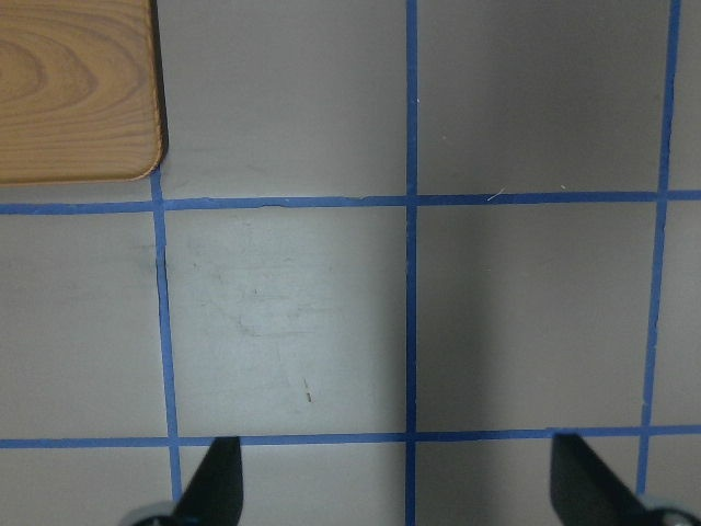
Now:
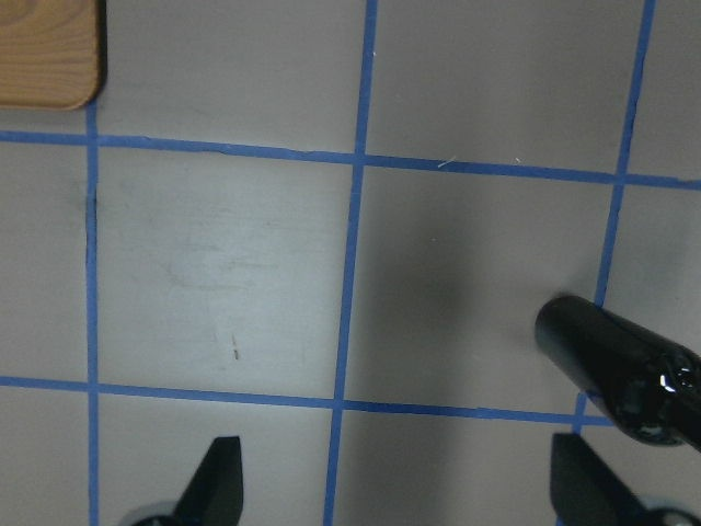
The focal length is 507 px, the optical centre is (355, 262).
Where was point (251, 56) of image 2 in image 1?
[303, 114]
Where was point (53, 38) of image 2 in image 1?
[116, 115]
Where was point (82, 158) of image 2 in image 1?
[150, 223]
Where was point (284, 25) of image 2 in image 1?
[332, 83]
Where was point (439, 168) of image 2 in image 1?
[488, 201]
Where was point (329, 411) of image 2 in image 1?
[402, 444]
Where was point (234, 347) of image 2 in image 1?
[307, 391]
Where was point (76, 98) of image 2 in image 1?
[140, 167]
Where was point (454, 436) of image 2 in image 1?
[525, 458]
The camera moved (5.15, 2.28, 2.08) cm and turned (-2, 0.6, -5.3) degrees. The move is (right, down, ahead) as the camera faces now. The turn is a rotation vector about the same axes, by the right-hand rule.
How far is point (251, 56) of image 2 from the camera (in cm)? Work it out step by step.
Match in image 1: (303, 114)
Lens distortion: small
With the camera's turn undone = (303, 114) rotated by (2, -0.6, 5.3) degrees = (312, 90)
Parallax in x = 312 − 251 = 61 px
Pixels from centre = 312 − 355 = -43 px
Depth = (focal length × move right − pixels from centre × move ahead) / parallax = (507 × 5.15 − (-43) × 2.08) / 61 = (2611.05 − (-89.44)) / 61 = 2700.49 / 61 = 44.3 cm
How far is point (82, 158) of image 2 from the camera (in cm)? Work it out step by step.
Match in image 1: (150, 223)
Lens distortion: small
With the camera's turn undone = (150, 223) rotated by (2, -0.6, 5.3) degrees = (148, 186)
Parallax in x = 148 − 82 = 66 px
Pixels from centre = 148 − 355 = -207 px
Depth = (focal length × move right − pixels from centre × move ahead) / parallax = (507 × 5.15 − (-207) × 2.08) / 66 = (2611.05 − (-430.56)) / 66 = 3041.61 / 66 = 46.1 cm
